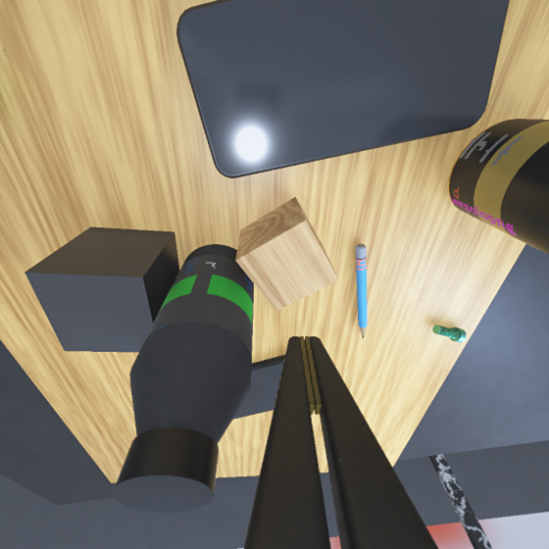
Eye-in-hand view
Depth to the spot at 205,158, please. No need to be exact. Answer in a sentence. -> In this image, the depth of the spot at 205,158 is roughly 145 millimeters.
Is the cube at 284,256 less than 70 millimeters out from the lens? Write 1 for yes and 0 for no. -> 0
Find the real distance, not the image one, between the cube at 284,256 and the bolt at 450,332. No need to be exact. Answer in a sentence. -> Taking depth into account, the cube at 284,256 and the bolt at 450,332 are 176 millimeters apart.
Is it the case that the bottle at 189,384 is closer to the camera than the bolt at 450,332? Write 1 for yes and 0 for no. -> 1
